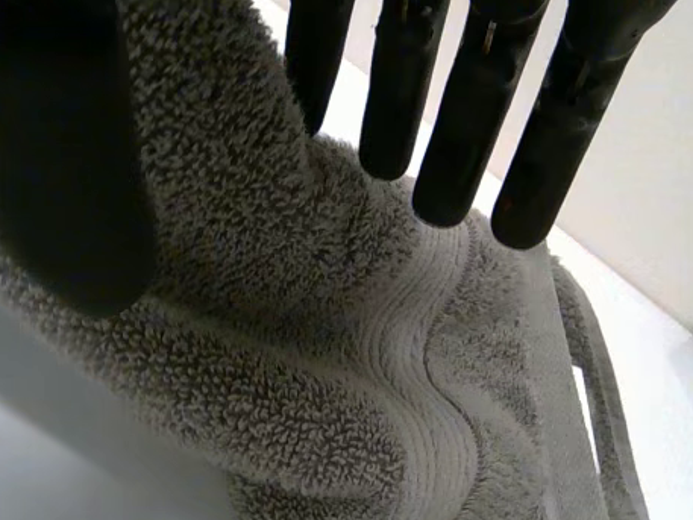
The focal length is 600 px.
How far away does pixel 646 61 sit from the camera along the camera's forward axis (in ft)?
1.892

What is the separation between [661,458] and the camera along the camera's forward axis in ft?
1.333

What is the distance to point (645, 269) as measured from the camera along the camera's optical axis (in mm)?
714

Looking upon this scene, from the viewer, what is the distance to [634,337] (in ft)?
1.866

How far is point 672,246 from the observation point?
694mm

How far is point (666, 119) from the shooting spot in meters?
0.608

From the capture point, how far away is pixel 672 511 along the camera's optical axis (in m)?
0.362

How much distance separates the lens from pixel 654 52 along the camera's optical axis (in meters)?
0.571

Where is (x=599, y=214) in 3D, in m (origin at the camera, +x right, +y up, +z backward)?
(0.280, 0.050, -0.677)

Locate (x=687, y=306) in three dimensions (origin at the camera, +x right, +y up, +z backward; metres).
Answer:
(0.414, -0.057, -0.740)

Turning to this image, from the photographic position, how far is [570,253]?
63.9 cm
